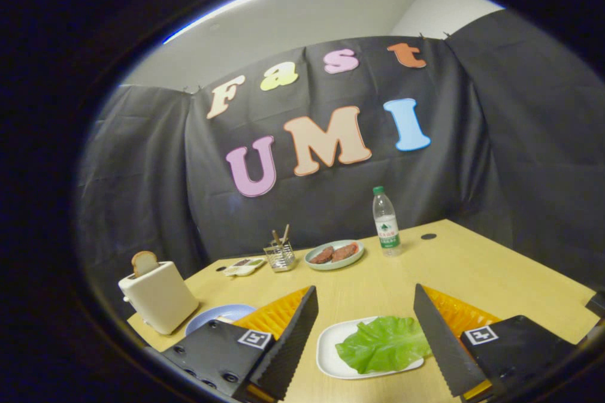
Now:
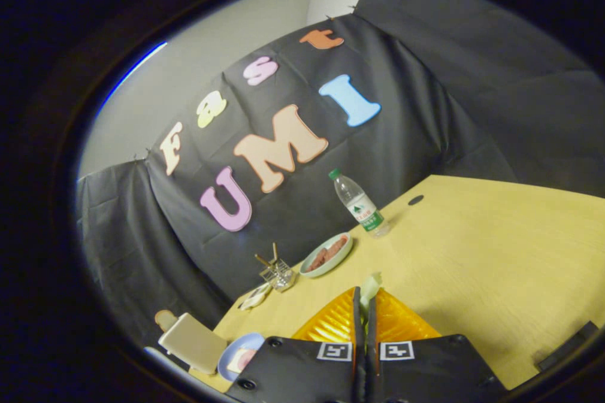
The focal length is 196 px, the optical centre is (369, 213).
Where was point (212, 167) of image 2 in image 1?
[255, 130]
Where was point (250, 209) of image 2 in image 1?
[273, 183]
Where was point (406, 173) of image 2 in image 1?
[426, 210]
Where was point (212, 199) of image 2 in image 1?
[240, 158]
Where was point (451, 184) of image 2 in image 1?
[461, 233]
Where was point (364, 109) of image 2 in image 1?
[415, 138]
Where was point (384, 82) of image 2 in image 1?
[444, 120]
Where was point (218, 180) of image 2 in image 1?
[255, 144]
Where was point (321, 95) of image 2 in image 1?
[384, 109]
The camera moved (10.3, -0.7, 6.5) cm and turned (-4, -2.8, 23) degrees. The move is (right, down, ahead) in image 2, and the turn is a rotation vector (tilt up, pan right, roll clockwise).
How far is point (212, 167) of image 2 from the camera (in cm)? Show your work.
Same point in image 1: (255, 130)
Lens distortion: too large to triangulate
Depth ≈ 75.4 cm
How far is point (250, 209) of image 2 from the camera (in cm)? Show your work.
Same point in image 1: (273, 183)
Lens distortion: too large to triangulate
Depth ≈ 81.9 cm
